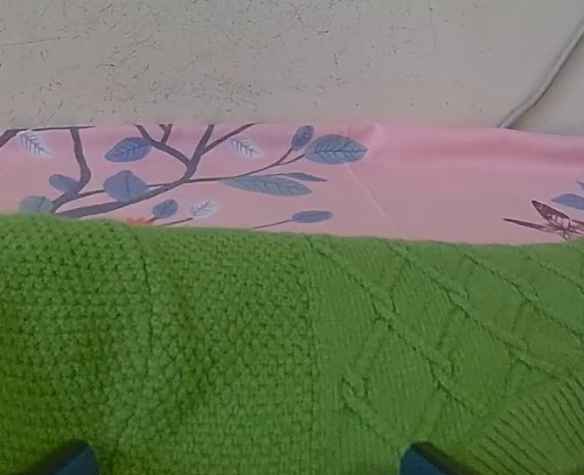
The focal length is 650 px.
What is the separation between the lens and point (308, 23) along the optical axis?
0.438 m

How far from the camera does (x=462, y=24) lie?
0.466 meters

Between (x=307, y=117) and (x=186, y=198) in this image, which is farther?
(x=307, y=117)

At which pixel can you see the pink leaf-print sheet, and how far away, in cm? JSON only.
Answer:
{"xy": [416, 176], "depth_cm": 44.5}

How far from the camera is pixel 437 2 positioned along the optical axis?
45.3cm

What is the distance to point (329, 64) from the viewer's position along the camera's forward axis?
0.457 metres

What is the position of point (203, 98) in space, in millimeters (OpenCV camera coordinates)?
(-61, -98, 444)

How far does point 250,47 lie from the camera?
436 millimetres

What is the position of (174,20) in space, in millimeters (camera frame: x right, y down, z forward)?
(-76, -146, 412)

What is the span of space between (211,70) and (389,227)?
168 mm

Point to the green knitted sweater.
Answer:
[329, 351]

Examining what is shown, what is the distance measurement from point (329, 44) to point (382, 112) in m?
0.070

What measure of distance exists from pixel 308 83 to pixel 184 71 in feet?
0.294

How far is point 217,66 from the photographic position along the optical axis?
0.436 metres

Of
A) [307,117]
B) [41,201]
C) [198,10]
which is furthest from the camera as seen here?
[307,117]

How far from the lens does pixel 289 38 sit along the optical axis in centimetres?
43.9

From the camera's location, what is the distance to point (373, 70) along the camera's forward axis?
468 millimetres

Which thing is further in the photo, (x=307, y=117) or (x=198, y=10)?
(x=307, y=117)

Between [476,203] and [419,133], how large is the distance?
0.086 meters
